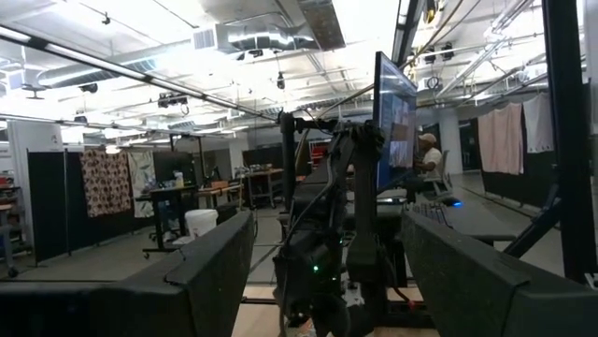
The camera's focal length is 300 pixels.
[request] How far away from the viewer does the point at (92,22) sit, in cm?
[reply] 339.4 cm
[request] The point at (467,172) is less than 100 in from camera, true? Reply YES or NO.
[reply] NO
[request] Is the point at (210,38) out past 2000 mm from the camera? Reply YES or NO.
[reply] YES
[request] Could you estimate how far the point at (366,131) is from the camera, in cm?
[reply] 60.2 cm
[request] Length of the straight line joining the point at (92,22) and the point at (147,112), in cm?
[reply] 207.3 cm
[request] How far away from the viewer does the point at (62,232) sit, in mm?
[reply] 4529 mm
